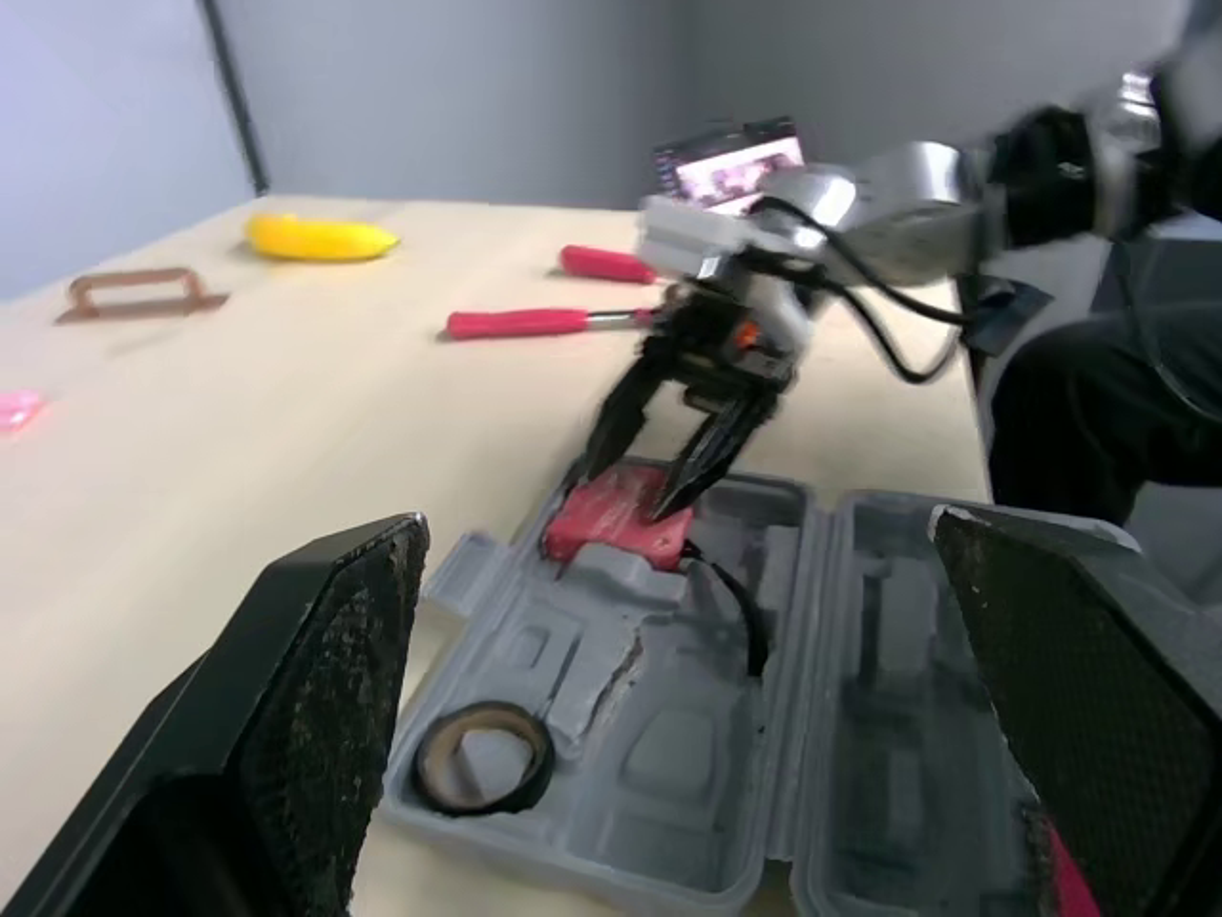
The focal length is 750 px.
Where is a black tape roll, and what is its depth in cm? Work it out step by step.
Pixel: (489, 715)
Endpoints: (413, 759), (554, 759)
Size in the image = 554 - 413 = 141 px
Physical size ~ 4.5 cm
Distance from the camera = focal length * physical size / size in the image = 750 * 4.5 / 141 = 23.9 cm
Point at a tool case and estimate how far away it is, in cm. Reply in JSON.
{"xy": [854, 765], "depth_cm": 23.5}
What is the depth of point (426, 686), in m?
0.265
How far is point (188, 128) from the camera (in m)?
0.878
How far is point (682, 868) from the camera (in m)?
0.210
